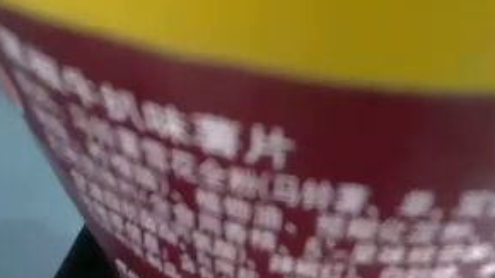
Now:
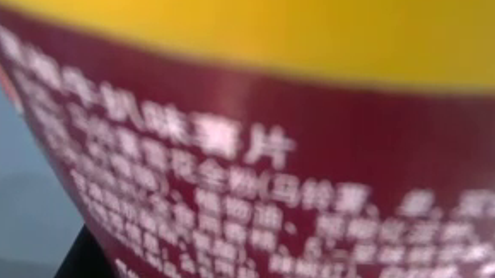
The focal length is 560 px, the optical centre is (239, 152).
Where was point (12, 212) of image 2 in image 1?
out of view
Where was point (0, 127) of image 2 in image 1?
out of view
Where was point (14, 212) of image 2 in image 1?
out of view
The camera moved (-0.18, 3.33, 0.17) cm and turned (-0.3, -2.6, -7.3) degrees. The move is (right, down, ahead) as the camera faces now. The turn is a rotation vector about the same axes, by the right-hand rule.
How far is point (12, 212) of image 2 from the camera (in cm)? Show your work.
In image 1: out of view, so can't triangulate
Depth by eye ≈ 28.2 cm
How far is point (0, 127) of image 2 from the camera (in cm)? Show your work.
In image 1: out of view, so can't triangulate
Depth by eye ≈ 31.2 cm
